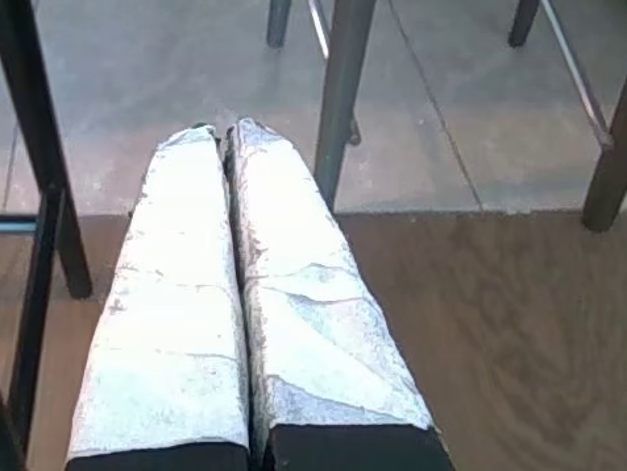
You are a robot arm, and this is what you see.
**Question:** I'd like the distance from the camera to the surface at x=319, y=38.
**Answer:** 139.3 cm

**Question:** How far is the surface at x=407, y=224 from me, looking through this camera?
**Answer:** 111.9 cm

**Question:** how far away is the surface at x=435, y=170 from the surface at x=41, y=161
**Answer:** 58.5 cm

**Question:** Based on this photo, what's the distance between the surface at x=477, y=455 and the surface at x=319, y=38?
**Answer:** 74.0 cm

**Question:** Report the depth difference of the surface at x=435, y=170 with respect to the surface at x=41, y=161.
**Answer:** 41.5 cm

**Question:** What distance is the surface at x=567, y=445 from the camera at?
**Answer:** 92.1 cm

